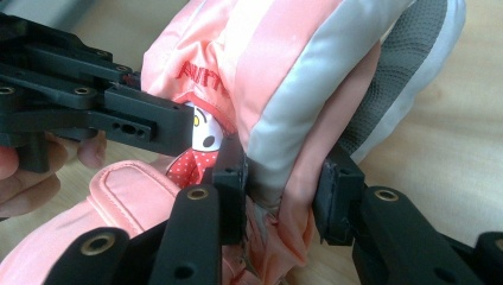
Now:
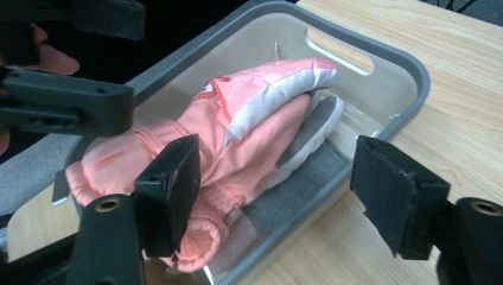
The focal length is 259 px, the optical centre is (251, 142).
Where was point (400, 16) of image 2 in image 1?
out of view
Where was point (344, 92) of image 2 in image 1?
out of view
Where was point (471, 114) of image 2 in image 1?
out of view
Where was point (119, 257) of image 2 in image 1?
on the gripper
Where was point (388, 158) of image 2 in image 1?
on the gripper
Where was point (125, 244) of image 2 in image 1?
on the gripper
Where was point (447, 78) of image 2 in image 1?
out of view
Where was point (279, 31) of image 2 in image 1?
out of view
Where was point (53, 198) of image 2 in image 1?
out of view
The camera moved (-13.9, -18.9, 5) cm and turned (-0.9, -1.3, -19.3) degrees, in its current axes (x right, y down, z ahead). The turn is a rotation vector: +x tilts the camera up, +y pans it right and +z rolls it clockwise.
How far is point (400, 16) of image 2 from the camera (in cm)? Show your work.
Same point in image 1: out of view, so can't triangulate
Depth by eye ≈ 33.5 cm
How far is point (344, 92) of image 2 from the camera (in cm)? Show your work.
Same point in image 1: out of view, so can't triangulate
Depth by eye ≈ 27.4 cm
